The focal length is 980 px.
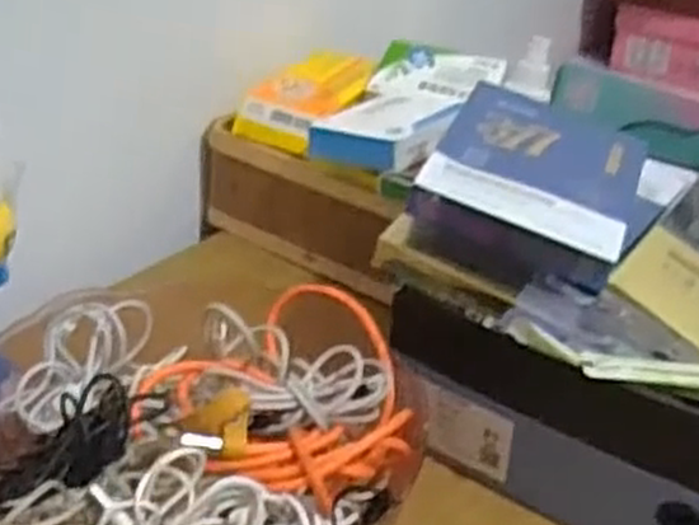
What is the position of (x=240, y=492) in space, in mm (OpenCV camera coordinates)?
(-52, 109, 458)

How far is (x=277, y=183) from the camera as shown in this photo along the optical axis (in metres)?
0.786

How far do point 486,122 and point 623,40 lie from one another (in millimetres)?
772

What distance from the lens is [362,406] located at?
527 mm

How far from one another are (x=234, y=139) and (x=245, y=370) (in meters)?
0.303

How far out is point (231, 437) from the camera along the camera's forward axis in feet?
1.579

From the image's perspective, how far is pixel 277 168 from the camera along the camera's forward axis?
78.2 centimetres

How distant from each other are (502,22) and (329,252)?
653mm

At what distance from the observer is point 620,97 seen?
131.5 cm

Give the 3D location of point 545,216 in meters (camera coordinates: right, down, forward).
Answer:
(0.107, -0.025, 0.544)

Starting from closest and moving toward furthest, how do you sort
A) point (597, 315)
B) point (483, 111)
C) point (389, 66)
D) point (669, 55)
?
point (597, 315) < point (483, 111) < point (389, 66) < point (669, 55)

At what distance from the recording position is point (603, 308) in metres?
0.553

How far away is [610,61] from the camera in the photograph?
4.375ft

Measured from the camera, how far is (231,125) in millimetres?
796

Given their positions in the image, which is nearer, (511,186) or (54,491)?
(54,491)

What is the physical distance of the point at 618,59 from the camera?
4.360 feet

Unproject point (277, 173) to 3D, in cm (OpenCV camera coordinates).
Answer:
(-5.7, -7.0, 77.9)

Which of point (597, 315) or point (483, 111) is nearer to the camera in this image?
point (597, 315)

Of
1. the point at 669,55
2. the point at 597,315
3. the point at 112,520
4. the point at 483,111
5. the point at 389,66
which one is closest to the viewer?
the point at 112,520

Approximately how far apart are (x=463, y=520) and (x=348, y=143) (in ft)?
0.942

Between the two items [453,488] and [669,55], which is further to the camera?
[669,55]

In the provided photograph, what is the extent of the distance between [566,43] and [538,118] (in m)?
0.742

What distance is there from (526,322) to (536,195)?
0.075 m
